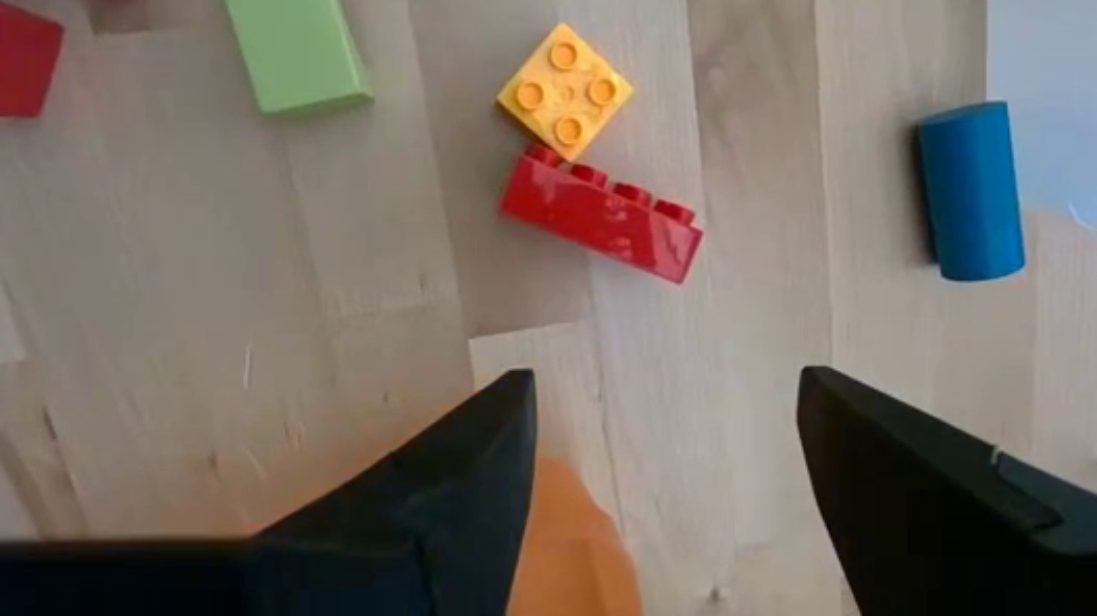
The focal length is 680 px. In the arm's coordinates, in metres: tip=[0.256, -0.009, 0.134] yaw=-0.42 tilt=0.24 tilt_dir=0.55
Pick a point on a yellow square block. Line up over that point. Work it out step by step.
Yellow square block: pixel (565, 92)
Going straight down, the gripper lands at: (583, 286)
Error right in the image ≈ -0.009 m
Error up in the image ≈ 0.066 m
Image right, in the arm's axes = (cos(yaw), sin(yaw)) = (cos(-0.42), sin(-0.42)) = (0.913, -0.408)
Image up, in the arm's axes = (-sin(yaw), cos(yaw)) = (0.408, 0.913)
Move = error right * image right + error up * image up = -0.009 * (0.913, -0.408) + 0.066 * (0.408, 0.913) = (0.019, 0.064) m
Target = tip + move = (0.256, -0.009) + (0.019, 0.064) = (0.275, 0.055) m
Length of the move = sqrt(0.019^2 + 0.064^2) = 0.067 m
Lined up before the move (within 0.02 m)? 0.067 >= 0.02, so no
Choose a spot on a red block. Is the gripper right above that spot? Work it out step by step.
Red block: pixel (598, 215)
Going straight down, the gripper lands at: (583, 286)
Error right in the image ≈ 0.001 m
Error up in the image ≈ 0.027 m
Image right, in the arm's axes = (cos(yaw), sin(yaw)) = (cos(-0.42), sin(-0.42)) = (0.913, -0.408)
Image up, in the arm's axes = (-sin(yaw), cos(yaw)) = (0.408, 0.913)
Move = error right * image right + error up * image up = 0.001 * (0.913, -0.408) + 0.027 * (0.408, 0.913) = (0.012, 0.024) m
Target = tip + move = (0.256, -0.009) + (0.012, 0.024) = (0.268, 0.015) m
Length of the move = sqrt(0.012^2 + 0.024^2) = 0.027 m
Lined up (within 0.02 m)? 0.027 >= 0.02, so no
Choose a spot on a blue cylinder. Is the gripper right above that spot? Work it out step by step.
Blue cylinder: pixel (975, 188)
Going straight down, the gripper lands at: (583, 286)
Error right in the image ≈ 0.138 m
Error up in the image ≈ 0.036 m
Image right, in the arm's axes = (cos(yaw), sin(yaw)) = (cos(-0.42), sin(-0.42)) = (0.913, -0.408)
Image up, in the arm's axes = (-sin(yaw), cos(yaw)) = (0.408, 0.913)
Move = error right * image right + error up * image up = 0.138 * (0.913, -0.408) + 0.036 * (0.408, 0.913) = (0.141, -0.023) m
Target = tip + move = (0.256, -0.009) + (0.141, -0.023) = (0.397, -0.032) m
Length of the move = sqrt(0.141^2 + (-0.023)^2) = 0.143 m
Lined up (within 0.02 m)? 0.143 >= 0.02, so no
